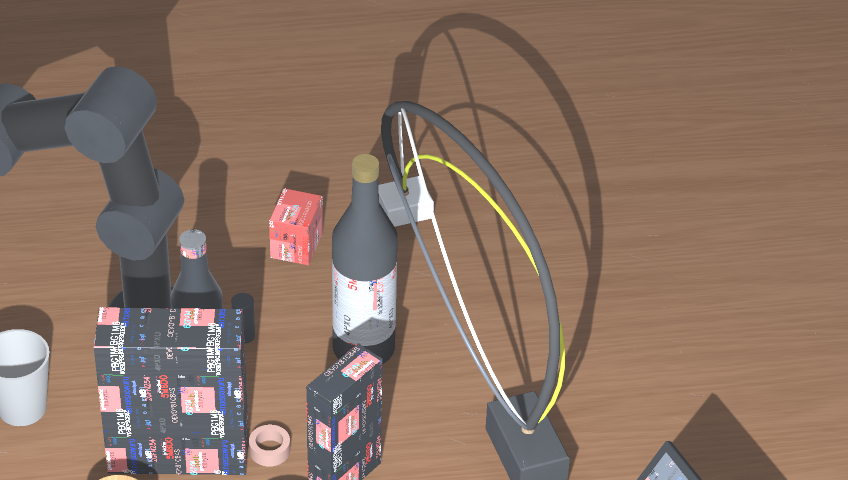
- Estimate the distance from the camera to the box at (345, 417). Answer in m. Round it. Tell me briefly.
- The depth of the box at (345, 417) is 2.5 metres.
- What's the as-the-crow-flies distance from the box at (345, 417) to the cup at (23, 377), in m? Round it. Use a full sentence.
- The real-world distance between the box at (345, 417) and the cup at (23, 377) is approximately 0.4 metres.
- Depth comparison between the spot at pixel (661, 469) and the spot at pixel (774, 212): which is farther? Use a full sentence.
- Of the spot at pixel (661, 469) and the spot at pixel (774, 212), the one sitting further away is the spot at pixel (774, 212).
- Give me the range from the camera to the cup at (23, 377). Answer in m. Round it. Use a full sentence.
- The cup at (23, 377) appears at a camera distance of 2.6 metres.
